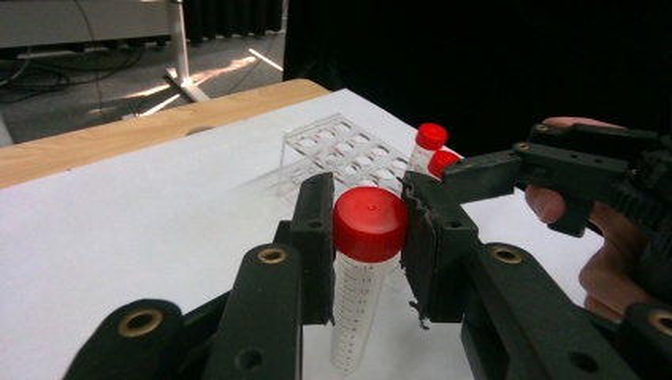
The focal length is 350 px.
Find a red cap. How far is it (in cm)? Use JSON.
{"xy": [370, 209], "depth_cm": 8.7}
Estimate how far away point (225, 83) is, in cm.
178.2
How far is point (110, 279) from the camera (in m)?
0.254
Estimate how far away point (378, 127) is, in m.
0.497
